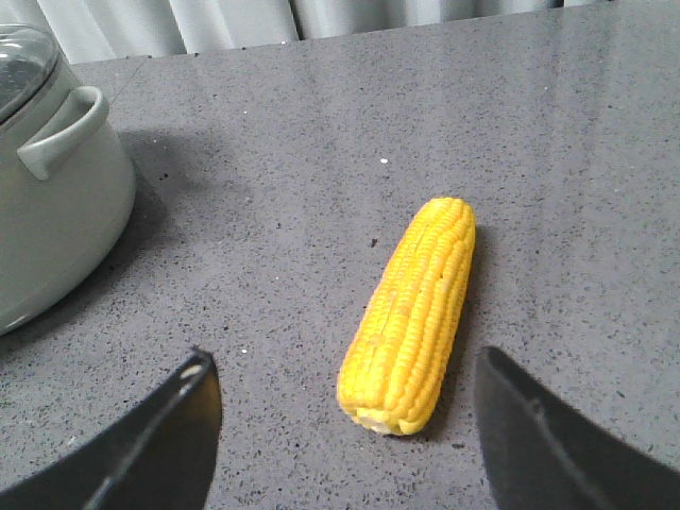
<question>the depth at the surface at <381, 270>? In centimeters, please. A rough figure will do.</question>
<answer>Maybe 36 cm.</answer>
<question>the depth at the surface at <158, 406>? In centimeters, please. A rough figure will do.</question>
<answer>Maybe 9 cm.</answer>
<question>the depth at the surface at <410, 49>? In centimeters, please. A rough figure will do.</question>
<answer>Maybe 57 cm.</answer>
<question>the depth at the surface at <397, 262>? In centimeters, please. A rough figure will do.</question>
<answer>Maybe 30 cm.</answer>
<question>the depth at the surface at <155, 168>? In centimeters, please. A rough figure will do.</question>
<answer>Maybe 50 cm.</answer>
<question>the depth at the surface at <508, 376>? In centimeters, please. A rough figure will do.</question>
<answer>Maybe 10 cm.</answer>
